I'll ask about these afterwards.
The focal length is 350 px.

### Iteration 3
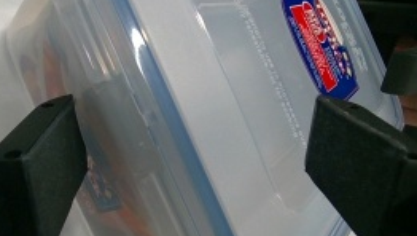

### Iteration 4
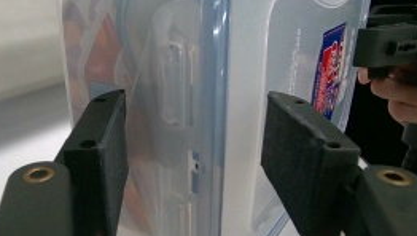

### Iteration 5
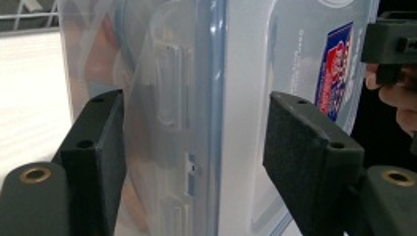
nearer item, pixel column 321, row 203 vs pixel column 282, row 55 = pixel column 321, row 203
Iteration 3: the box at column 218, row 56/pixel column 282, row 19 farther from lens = pixel column 282, row 19
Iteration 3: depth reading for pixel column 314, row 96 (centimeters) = 12.9
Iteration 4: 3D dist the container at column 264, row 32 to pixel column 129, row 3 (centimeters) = 4.9
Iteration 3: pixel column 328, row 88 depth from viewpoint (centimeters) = 14.0
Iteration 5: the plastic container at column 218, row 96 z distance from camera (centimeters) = 10.4
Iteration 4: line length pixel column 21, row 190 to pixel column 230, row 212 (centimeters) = 7.6
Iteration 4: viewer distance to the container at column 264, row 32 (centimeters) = 12.8
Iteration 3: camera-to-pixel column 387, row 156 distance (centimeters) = 7.6
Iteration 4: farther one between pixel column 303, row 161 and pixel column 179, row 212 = pixel column 179, row 212
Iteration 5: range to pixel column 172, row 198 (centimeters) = 12.7
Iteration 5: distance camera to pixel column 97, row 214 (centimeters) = 8.2
